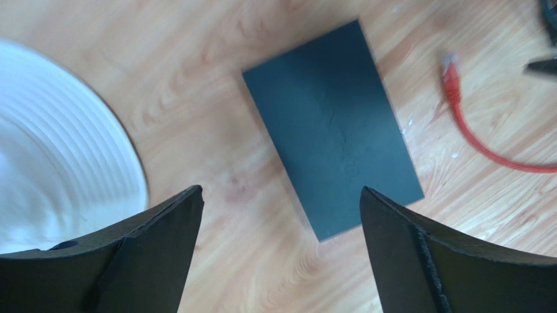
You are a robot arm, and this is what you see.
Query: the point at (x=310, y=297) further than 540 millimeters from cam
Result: no
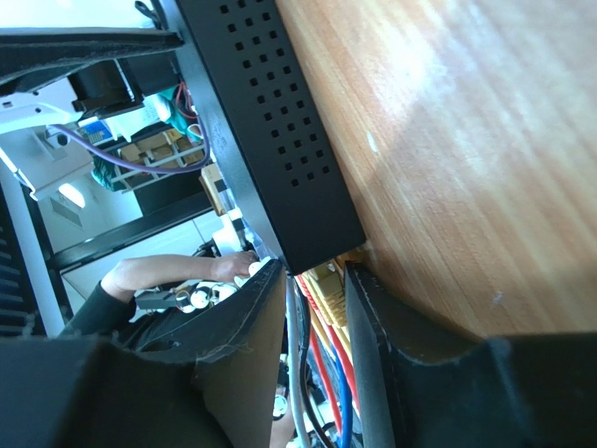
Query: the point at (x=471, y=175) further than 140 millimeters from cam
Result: no
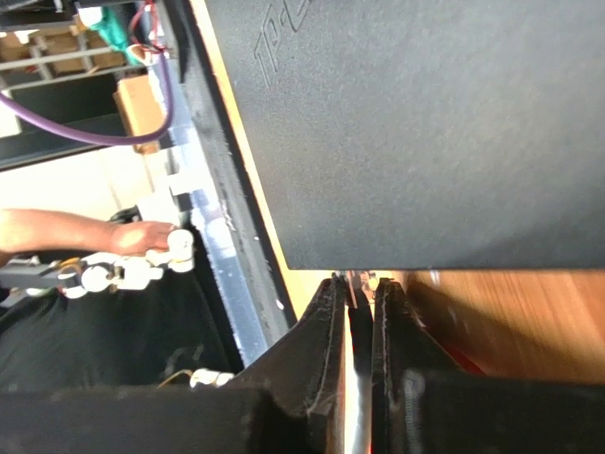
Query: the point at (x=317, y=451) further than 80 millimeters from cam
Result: no
